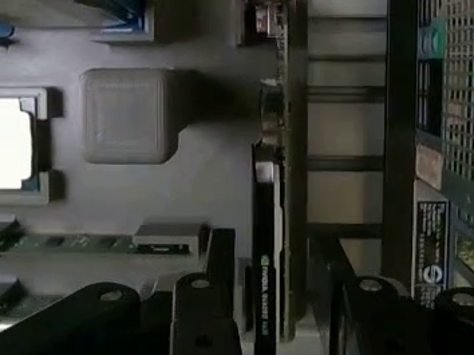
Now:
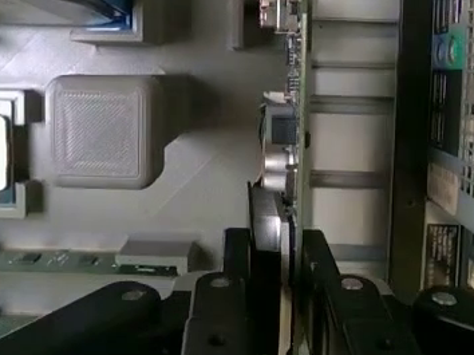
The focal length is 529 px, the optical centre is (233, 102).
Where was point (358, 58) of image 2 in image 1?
[350, 51]
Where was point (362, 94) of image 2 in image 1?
[355, 84]
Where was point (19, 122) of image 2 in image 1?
[42, 117]
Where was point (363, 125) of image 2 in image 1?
[357, 112]
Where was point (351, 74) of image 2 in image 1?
[344, 65]
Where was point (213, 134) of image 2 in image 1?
[219, 124]
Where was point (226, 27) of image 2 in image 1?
[229, 25]
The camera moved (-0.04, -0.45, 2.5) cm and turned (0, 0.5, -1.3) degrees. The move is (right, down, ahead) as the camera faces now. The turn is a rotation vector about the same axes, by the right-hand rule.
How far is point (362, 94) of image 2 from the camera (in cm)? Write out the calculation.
In image 1: (355, 84)
Lens distortion: small
Without the rotation = (355, 84) rotated by (0, -0.5, 1.3) degrees = (351, 87)
Shift in x = 351 - 362 = -11 px
Pixels from centre = 351 - 233 = 118 px
Depth = (focal length * move right - pixels from centre * move ahead) / shift = (529 * (-0.04) - 118 * 2.5) / (-11) = (-21.16 - 295) / (-11) = -316.16 / (-11) = 28.7 cm
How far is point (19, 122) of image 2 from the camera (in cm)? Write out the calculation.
In image 1: (42, 117)
Lens distortion: small
Without the rotation = (42, 117) rotated by (0, -0.5, 1.3) degrees = (36, 113)
Shift in x = 36 - 19 = 17 px
Pixels from centre = 36 - 233 = -197 px
Depth = (focal length * move right - pixels from centre * move ahead) / shift = (529 * (-0.04) - (-197) * 2.5) / 17 = (-21.16 - (-492.5)) / 17 = 471.34 / 17 = 27.7 cm
